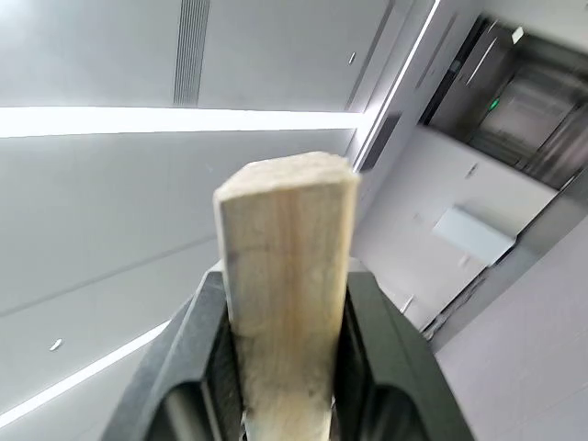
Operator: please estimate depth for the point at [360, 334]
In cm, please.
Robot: 6.0 cm
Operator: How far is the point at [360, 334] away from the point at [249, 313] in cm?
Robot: 2.5 cm
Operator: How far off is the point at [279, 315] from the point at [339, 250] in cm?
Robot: 2.0 cm
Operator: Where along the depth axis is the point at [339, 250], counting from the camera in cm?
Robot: 5.9 cm
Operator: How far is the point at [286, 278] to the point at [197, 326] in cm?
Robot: 2.3 cm
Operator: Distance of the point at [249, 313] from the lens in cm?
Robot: 6.3 cm
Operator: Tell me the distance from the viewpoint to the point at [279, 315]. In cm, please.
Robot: 6.3 cm
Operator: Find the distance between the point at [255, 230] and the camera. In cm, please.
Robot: 5.8 cm
